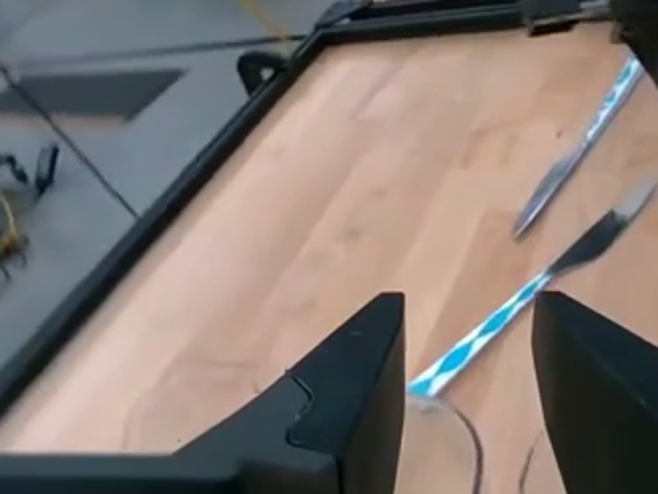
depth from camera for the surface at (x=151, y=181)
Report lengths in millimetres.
The camera is 2736mm from the surface at (x=151, y=181).
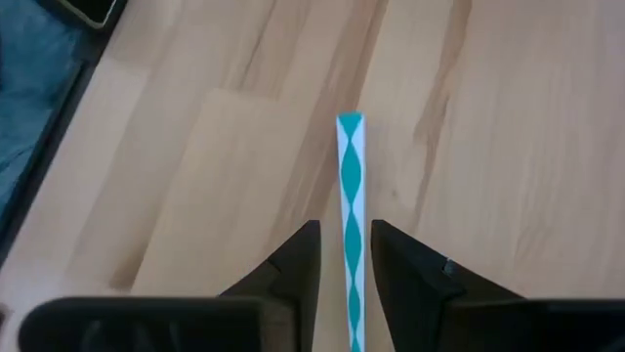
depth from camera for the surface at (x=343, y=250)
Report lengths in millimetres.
The camera is 159mm from the surface at (x=343, y=250).
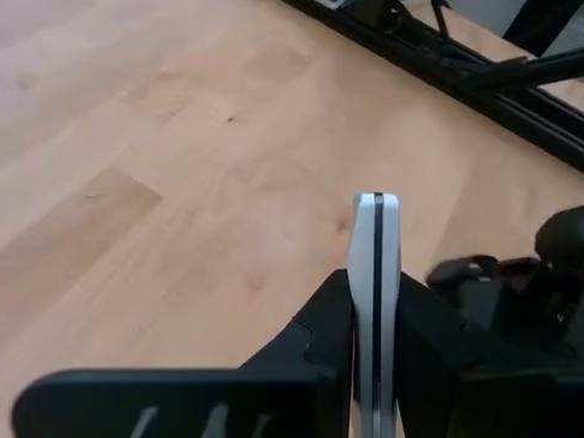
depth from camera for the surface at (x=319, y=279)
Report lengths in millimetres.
The camera is 273mm from the surface at (x=319, y=279).
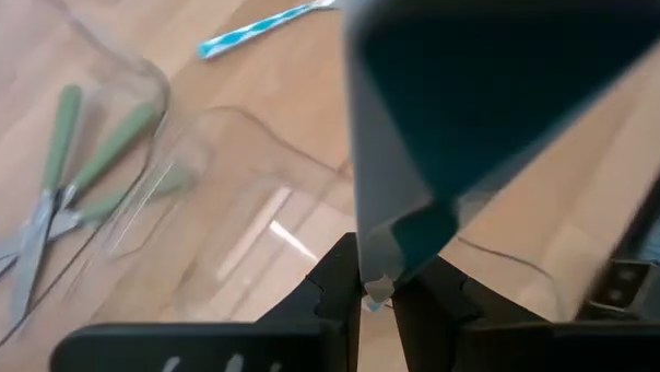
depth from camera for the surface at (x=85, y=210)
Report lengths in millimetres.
The camera is 322mm from the surface at (x=85, y=210).
